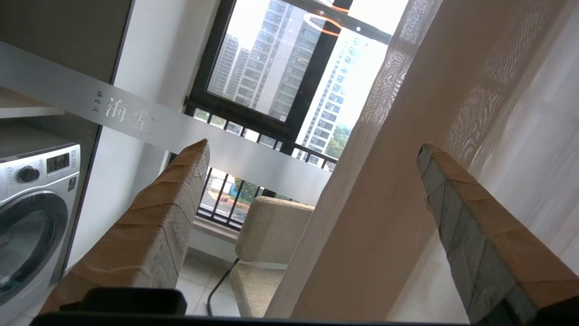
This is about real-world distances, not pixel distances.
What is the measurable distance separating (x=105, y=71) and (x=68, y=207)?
1.912 feet

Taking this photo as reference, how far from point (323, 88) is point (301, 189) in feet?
5.08

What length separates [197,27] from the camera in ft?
5.88

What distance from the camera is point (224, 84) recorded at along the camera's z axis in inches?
75.57

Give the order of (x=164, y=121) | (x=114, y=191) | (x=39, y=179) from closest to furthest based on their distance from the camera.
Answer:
(x=164, y=121) < (x=39, y=179) < (x=114, y=191)

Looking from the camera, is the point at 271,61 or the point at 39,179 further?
the point at 271,61

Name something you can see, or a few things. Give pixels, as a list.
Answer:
- floor-length pleated curtains [398, 149]

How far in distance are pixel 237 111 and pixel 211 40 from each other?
47.1 cm

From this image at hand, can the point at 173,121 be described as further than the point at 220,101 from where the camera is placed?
No

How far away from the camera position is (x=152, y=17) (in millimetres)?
1336

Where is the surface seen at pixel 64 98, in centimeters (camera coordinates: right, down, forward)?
(-37.3, -11.3, 47.5)

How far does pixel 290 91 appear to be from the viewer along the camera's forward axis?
6.366 feet

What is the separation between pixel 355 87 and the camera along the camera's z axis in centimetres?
193.3

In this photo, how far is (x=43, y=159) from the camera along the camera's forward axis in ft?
3.33

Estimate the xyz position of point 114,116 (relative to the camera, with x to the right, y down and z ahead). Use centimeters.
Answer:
(-29.4, -8.6, 48.0)

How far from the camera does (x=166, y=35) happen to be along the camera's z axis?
1.51 meters

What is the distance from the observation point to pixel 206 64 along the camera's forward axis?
186.7cm

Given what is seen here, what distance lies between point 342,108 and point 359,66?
288mm
